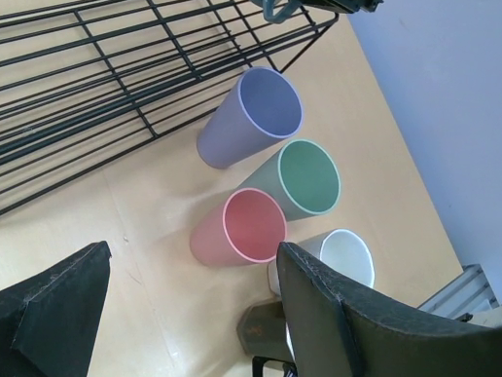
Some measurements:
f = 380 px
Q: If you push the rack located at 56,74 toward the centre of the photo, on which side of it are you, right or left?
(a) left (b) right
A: (a) left
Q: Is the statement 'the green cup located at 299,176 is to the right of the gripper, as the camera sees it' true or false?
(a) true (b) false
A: (a) true
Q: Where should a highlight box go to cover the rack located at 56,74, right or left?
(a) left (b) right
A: (a) left
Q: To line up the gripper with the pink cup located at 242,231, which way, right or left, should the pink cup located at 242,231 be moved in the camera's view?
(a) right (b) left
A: (b) left
